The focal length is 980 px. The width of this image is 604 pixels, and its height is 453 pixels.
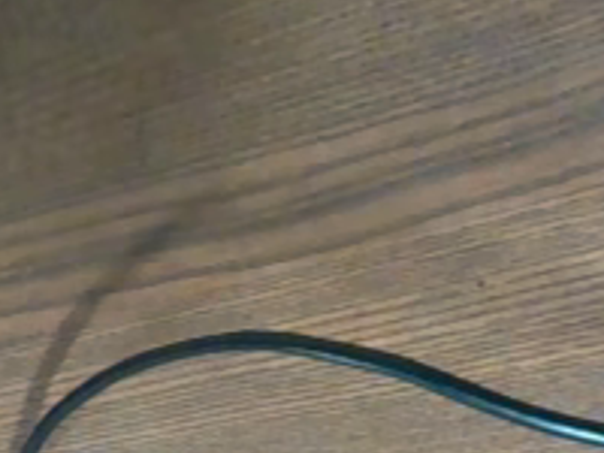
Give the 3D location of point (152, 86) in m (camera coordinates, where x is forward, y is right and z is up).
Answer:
(0.281, -0.043, 0.040)

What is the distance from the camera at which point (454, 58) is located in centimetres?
26.0

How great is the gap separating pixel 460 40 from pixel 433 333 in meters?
0.073

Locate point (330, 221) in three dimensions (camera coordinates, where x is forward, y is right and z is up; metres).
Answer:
(0.266, 0.006, 0.001)

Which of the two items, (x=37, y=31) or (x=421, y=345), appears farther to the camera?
(x=37, y=31)

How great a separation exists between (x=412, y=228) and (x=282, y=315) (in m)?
0.041

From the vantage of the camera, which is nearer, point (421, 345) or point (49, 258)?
point (421, 345)

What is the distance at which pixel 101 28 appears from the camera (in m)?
0.285

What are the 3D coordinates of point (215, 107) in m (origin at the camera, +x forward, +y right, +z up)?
(0.276, -0.025, 0.033)

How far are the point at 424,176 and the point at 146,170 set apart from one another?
77mm

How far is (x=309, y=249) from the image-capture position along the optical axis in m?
0.268

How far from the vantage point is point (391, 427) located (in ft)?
0.856

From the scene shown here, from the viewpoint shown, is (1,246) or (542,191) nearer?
(542,191)

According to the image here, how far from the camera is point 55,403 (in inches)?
11.25

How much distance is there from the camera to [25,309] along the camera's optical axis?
28.9 cm

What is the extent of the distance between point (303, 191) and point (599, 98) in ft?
0.242

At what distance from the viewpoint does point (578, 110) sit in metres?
0.252

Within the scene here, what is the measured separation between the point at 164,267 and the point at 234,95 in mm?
51

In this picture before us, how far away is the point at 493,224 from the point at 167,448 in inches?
4.23

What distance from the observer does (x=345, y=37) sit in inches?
10.52

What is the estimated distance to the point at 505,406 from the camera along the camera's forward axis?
0.252 metres
